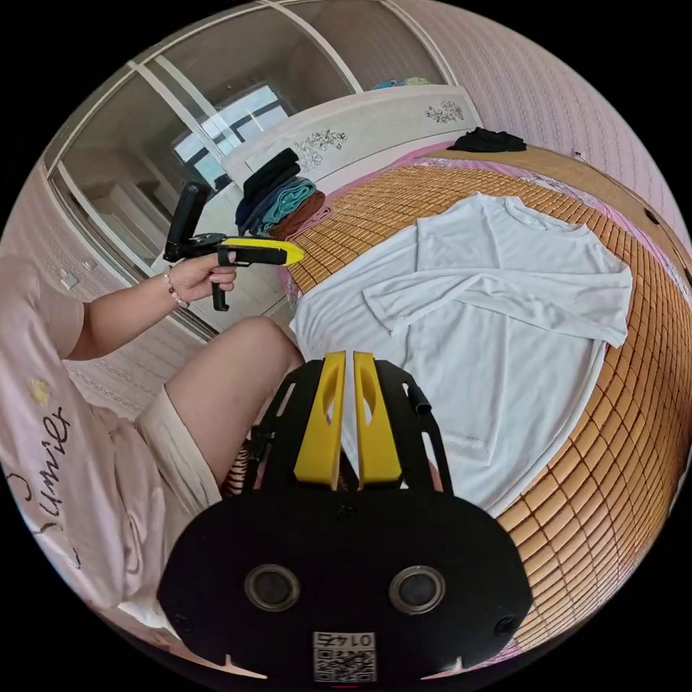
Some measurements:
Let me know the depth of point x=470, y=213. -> That's 0.375 meters.
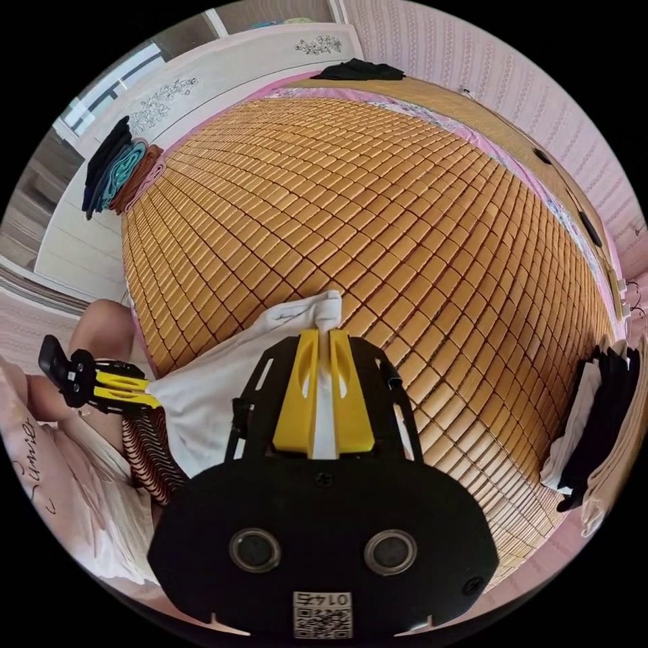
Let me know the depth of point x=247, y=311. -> That's 0.241 meters.
